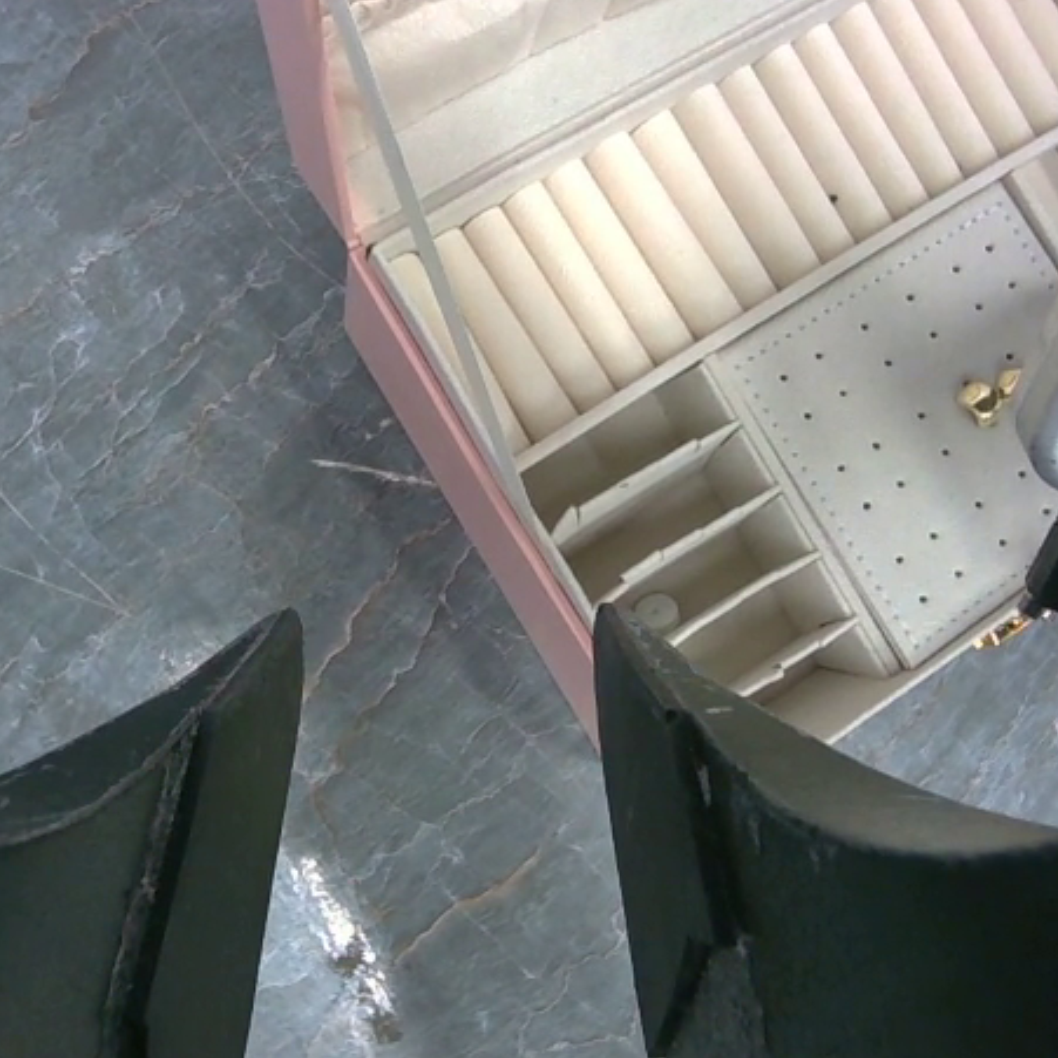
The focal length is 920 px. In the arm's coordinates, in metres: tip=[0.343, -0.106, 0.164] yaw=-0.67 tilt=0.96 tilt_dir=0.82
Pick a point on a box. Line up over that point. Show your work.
Box: at (700, 216)
Spot straight below the gripper: (398, 606)
Offset right in the image: about 0.076 m
Offset up in the image: about 0.104 m
Image right, in the arm's axes = (cos(yaw), sin(yaw)) = (cos(-0.67), sin(-0.67)) = (0.784, -0.621)
Image up, in the arm's axes = (-sin(yaw), cos(yaw)) = (0.621, 0.784)
Move = offset right * image right + offset up * image up = 0.076 * (0.784, -0.621) + 0.104 * (0.621, 0.784) = (0.124, 0.034) m
New position = tip + move = (0.343, -0.106) + (0.124, 0.034) = (0.467, -0.072) m
Distance to move = sqrt(0.124^2 + 0.034^2) = 0.129 m
Lined up before the move (within 0.02 m)? 0.129 >= 0.02, so no
